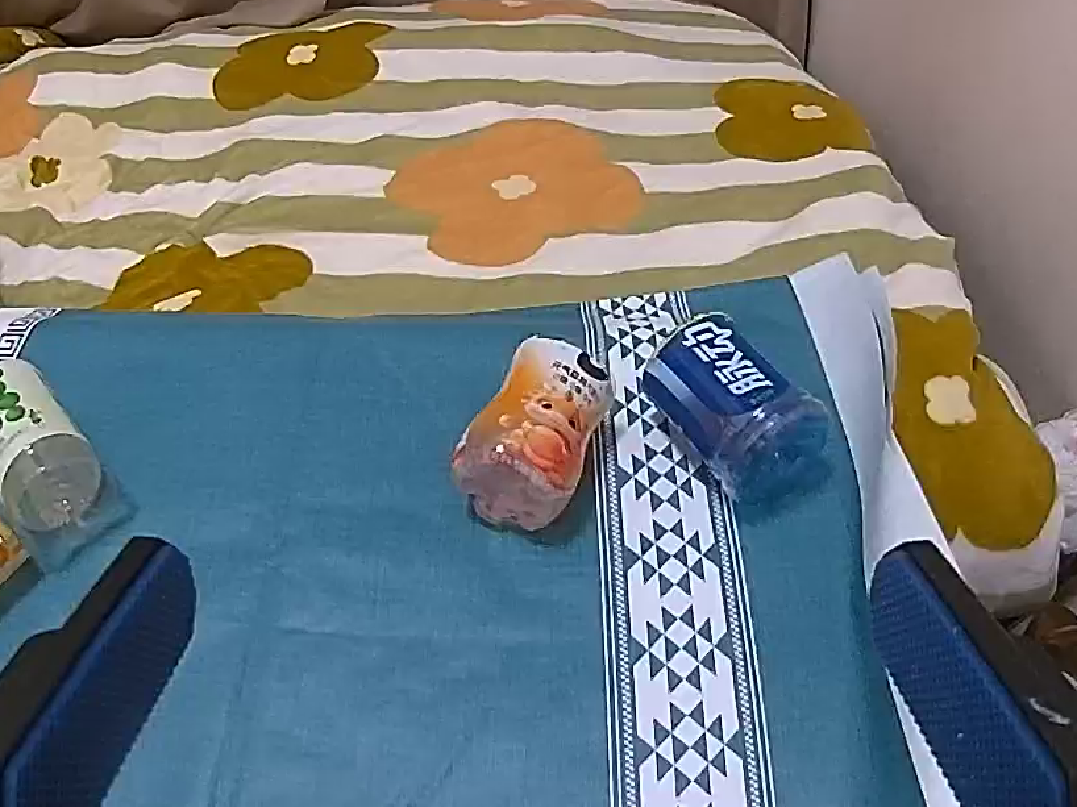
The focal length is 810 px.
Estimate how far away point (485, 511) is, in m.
0.40
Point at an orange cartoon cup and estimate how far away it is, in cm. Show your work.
Location: (531, 431)
Edges: (485, 520), (585, 354)
Apparent size = √((585 - 485)² + (520 - 354)²) = 194 px
Physical size ≈ 9.7 cm
Distance from the camera = focal length · physical size / apparent size = 810 · 9.7 / 194 = 40.5 cm
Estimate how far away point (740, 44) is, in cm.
124.6
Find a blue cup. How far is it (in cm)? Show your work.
Location: (735, 404)
Edges: (699, 463), (779, 372)
Apparent size = √((779 - 699)² + (463 - 372)²) = 121 px
Physical size ≈ 6.0 cm
Distance from the camera = focal length · physical size / apparent size = 810 · 6.0 / 121 = 40.2 cm
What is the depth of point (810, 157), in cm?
95.0
